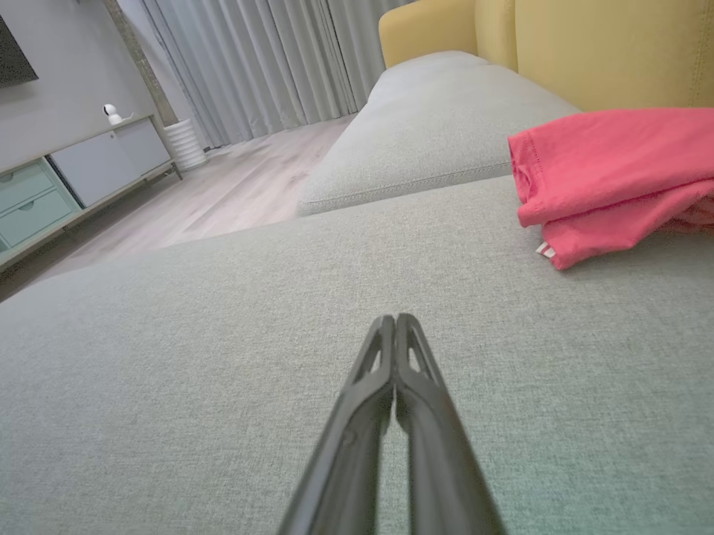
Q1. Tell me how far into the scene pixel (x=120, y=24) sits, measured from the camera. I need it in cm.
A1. 296.0 centimeters

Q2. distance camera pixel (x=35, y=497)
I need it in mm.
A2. 203 millimeters

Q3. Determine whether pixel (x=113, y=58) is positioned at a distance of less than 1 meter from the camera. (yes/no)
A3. no

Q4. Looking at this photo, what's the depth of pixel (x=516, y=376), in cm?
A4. 17.0 centimeters

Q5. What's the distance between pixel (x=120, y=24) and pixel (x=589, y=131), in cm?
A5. 374.5 centimeters

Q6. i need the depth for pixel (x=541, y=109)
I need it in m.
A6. 0.648 meters

